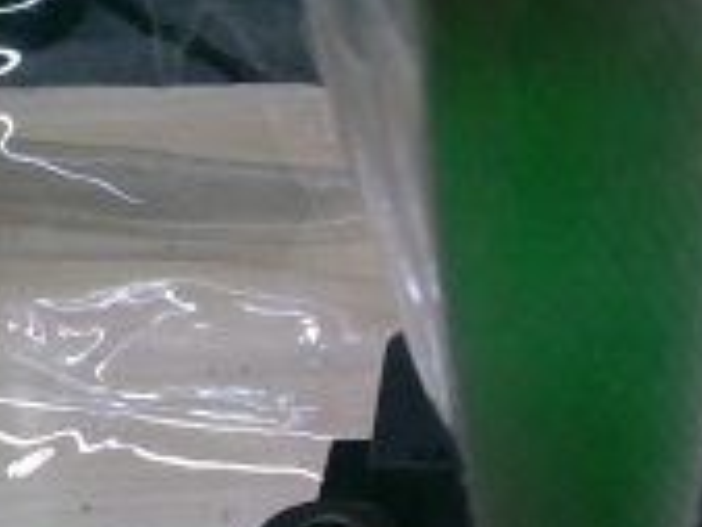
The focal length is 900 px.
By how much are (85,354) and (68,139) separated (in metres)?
0.098

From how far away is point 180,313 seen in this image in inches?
9.95

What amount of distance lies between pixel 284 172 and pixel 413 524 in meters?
0.225

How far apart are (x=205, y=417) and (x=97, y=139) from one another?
12.6 cm

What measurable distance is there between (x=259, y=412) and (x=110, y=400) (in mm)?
38

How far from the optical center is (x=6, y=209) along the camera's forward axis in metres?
0.287

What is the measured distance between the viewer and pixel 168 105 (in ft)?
1.071

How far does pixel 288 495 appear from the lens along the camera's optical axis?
0.209 m

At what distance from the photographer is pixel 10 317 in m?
0.254

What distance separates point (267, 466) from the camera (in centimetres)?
21.5

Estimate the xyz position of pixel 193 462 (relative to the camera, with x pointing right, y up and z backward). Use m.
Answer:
(-0.037, -0.048, -0.217)

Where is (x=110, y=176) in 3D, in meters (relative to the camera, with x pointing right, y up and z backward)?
(-0.075, 0.027, -0.299)

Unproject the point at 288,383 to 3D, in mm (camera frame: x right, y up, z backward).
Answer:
(-16, -31, -234)

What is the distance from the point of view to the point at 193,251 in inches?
10.70

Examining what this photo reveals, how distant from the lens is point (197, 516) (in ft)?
0.676

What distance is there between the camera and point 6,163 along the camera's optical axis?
0.303 m

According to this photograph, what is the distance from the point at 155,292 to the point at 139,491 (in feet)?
0.215

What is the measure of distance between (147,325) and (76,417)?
33 mm
